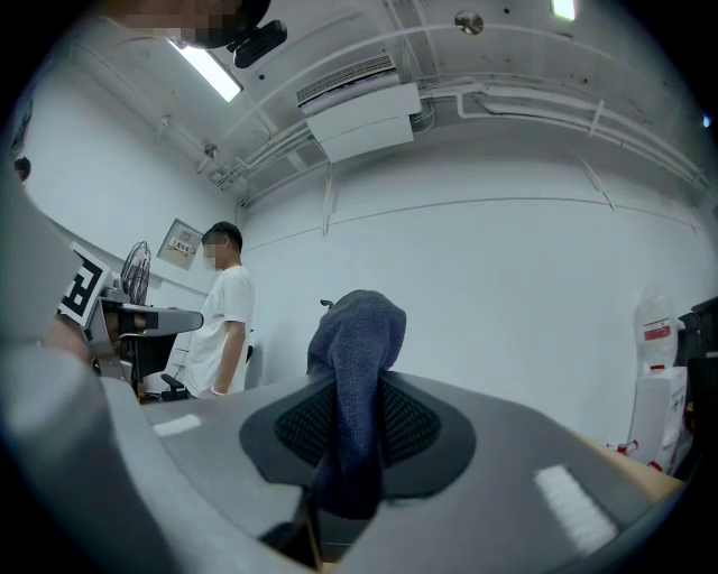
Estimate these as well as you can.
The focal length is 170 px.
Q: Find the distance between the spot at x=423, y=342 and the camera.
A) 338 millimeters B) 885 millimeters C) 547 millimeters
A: B
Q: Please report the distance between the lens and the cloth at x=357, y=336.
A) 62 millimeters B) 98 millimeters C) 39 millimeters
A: B
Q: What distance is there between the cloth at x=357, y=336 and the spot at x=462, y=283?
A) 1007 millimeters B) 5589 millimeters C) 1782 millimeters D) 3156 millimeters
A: A
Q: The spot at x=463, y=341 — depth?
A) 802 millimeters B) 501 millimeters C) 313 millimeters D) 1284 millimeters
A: A
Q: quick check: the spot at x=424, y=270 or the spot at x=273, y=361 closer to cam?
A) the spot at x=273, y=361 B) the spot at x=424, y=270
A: B
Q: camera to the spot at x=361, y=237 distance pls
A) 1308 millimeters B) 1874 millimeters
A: A
